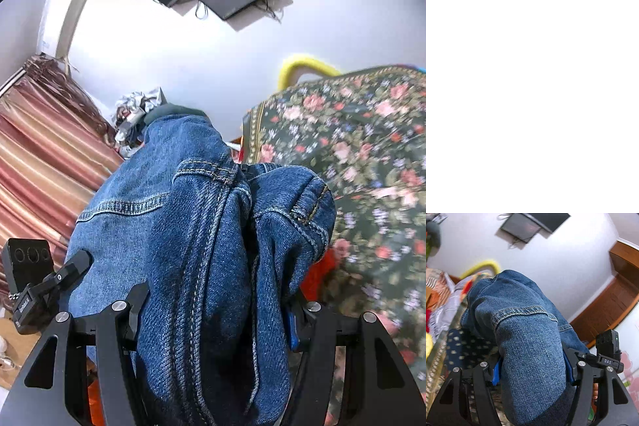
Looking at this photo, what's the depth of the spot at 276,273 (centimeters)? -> I'd say 7.9 cm.
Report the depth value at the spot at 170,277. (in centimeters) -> Depth: 7.5 cm.
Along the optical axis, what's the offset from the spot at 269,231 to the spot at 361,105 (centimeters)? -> Just about 25.5 cm.
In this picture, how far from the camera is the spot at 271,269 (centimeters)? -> 7.8 cm or so.
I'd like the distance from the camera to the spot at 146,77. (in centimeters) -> Approximately 125.7 cm.
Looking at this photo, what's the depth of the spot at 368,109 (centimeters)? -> 32.1 cm or so.
